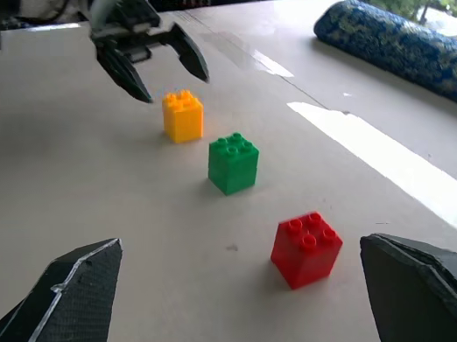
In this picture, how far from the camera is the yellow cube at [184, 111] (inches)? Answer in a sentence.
The estimated depth of the yellow cube at [184, 111] from the camera is 12.7 inches.
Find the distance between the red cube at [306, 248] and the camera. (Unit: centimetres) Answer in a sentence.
The distance from the camera to the red cube at [306, 248] is 20.5 centimetres.
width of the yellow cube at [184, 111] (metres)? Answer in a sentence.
The real width of the yellow cube at [184, 111] is roughly 0.037 metres.
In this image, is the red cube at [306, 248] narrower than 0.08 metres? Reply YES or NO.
YES
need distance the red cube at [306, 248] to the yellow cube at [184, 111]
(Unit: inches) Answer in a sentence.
A straight line from the red cube at [306, 248] to the yellow cube at [184, 111] would be 7.3 inches long.
